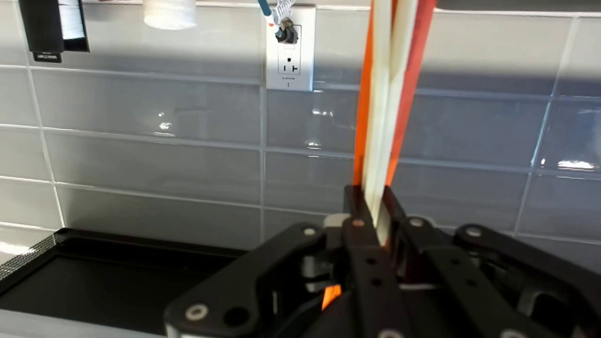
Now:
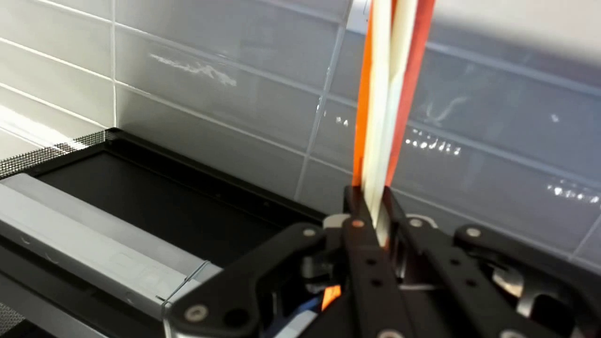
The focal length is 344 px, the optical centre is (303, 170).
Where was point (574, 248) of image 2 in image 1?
[512, 227]
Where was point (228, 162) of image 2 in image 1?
[188, 232]
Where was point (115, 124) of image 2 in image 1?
[63, 224]
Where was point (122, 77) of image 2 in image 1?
[61, 177]
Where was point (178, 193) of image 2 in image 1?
[144, 277]
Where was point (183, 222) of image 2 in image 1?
[156, 306]
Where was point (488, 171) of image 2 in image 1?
[422, 180]
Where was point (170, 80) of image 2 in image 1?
[112, 169]
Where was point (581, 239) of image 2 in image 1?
[514, 218]
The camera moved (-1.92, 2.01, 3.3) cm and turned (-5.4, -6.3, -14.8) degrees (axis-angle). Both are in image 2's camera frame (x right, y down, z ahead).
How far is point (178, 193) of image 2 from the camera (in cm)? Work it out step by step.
Match in image 1: (144, 277)
Lens distortion: small
Without the rotation = (144, 277) rotated by (5.4, 6.3, 14.8) degrees = (174, 202)
Disparity in y = 202 − 193 = 9 px, too small to triangulate
Estimated depth ≈ 60.7 cm
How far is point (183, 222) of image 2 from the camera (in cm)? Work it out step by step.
Match in image 1: (156, 306)
Lens distortion: small
Without the rotation = (156, 306) rotated by (5.4, 6.3, 14.8) degrees = (178, 231)
Disparity in y = 231 − 222 = 9 px, too small to triangulate
Estimated depth ≈ 54.9 cm
